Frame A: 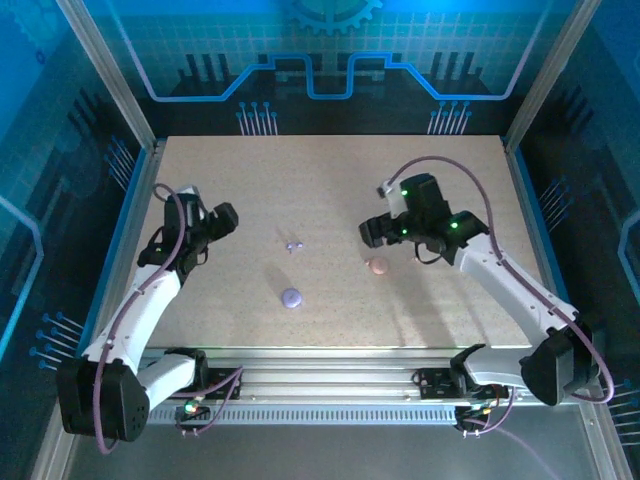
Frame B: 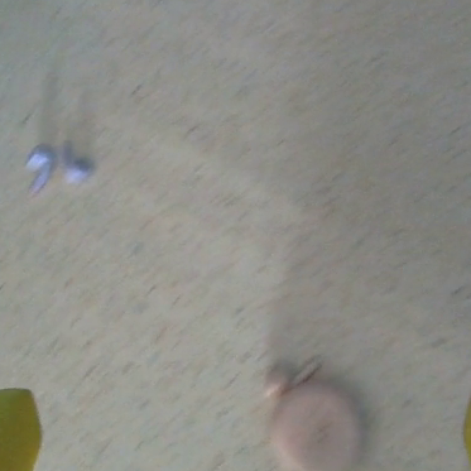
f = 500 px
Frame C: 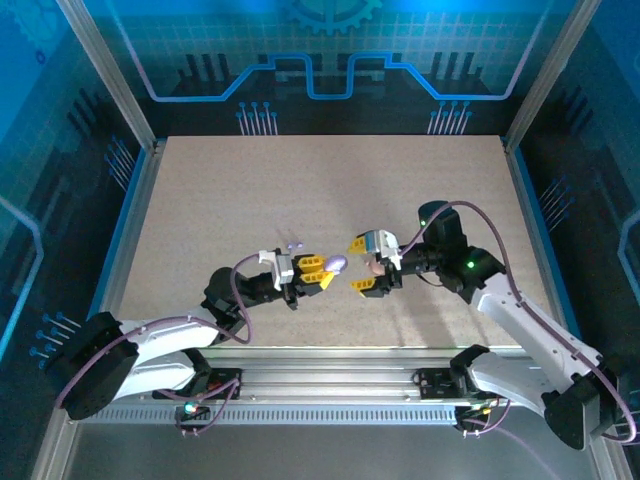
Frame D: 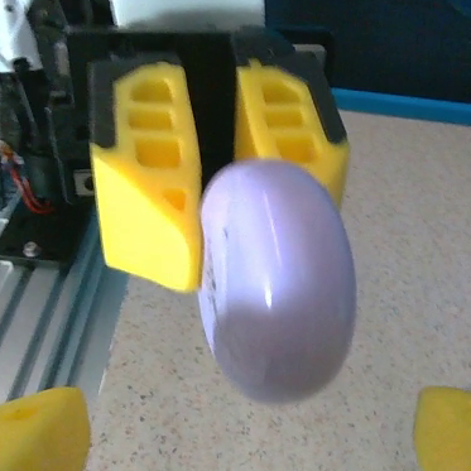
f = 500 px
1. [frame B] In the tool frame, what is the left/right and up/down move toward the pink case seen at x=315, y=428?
You'd go 3.5 centimeters right and 13.3 centimeters down.
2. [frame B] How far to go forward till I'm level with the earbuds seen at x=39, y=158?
Around 25.5 centimeters to go.
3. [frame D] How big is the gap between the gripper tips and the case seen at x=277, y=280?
Around 2.7 centimeters, I'd say.
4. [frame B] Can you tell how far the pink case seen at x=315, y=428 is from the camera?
Roughly 25.5 centimeters.
